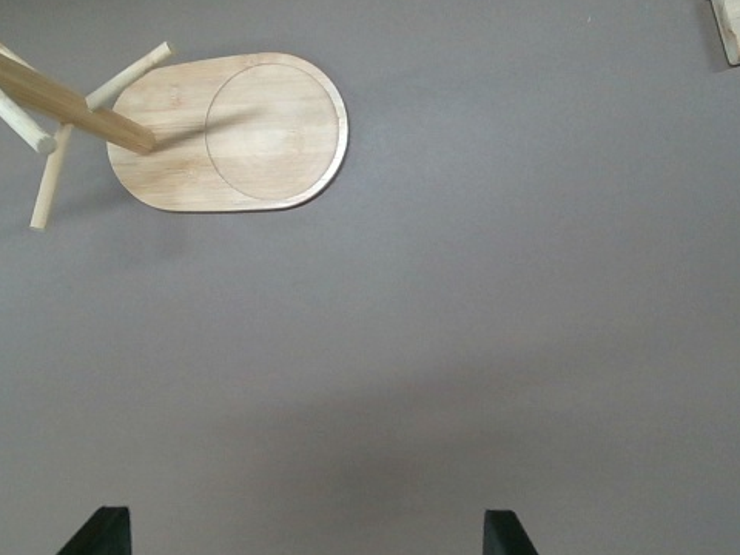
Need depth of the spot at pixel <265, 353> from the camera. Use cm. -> It's roughly 54.3 cm from the lens.
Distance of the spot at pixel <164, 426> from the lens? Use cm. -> Depth: 55.0 cm.
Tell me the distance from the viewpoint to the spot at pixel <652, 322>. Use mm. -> 530 mm, roughly.
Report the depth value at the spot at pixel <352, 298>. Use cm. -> Maybe 53.8 cm.
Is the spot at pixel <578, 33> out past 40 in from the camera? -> nope
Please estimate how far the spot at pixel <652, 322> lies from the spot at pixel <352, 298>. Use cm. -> 26.5 cm or so.
